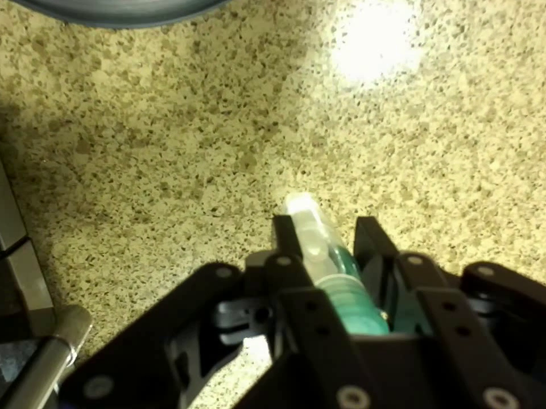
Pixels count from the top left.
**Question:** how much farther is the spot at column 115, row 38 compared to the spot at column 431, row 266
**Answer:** Roughly 11.1 centimeters

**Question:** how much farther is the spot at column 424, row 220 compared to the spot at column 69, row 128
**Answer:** Roughly 4.5 centimeters

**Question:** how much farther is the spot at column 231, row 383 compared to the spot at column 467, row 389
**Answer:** Roughly 23.7 centimeters

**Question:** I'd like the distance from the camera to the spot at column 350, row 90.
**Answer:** Roughly 26.5 centimeters

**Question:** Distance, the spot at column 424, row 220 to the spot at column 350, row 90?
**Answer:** Roughly 10.5 centimeters

